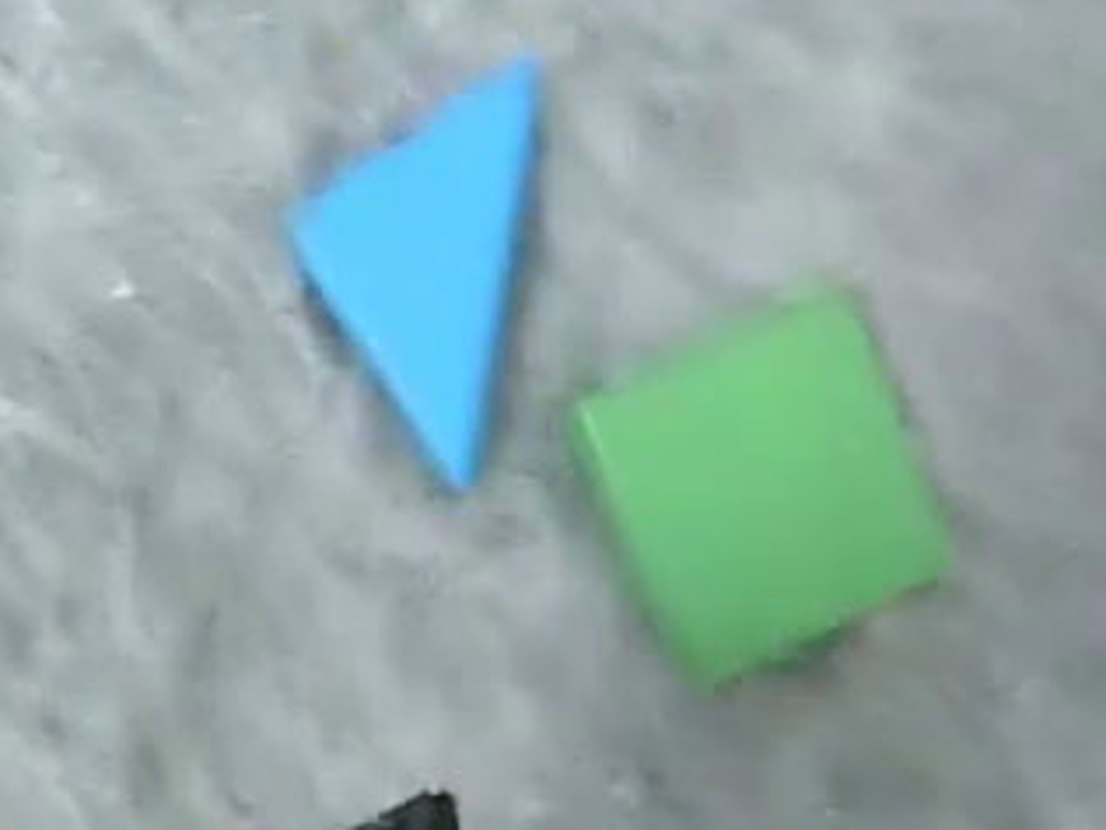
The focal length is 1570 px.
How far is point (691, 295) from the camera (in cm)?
18.7
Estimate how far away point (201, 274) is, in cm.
17.5
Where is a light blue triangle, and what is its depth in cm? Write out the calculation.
Pixel: (411, 246)
Edges: (292, 239), (513, 278)
Span in pixels = √((513 − 292)² + (278 − 239)²) = 224 px
Real span ≈ 2.4 cm
Depth = focal length × real span ÷ span in pixels = 1570 × 2.4 ÷ 224 = 16.8 cm
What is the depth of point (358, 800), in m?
0.183
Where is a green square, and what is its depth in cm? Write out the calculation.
Pixel: (768, 502)
Edges: (702, 343), (826, 633)
Span in pixels = √((826 − 702)² + (633 − 343)²) = 315 px
Real span ≈ 3.6 cm
Depth = focal length × real span ÷ span in pixels = 1570 × 3.6 ÷ 315 = 17.9 cm
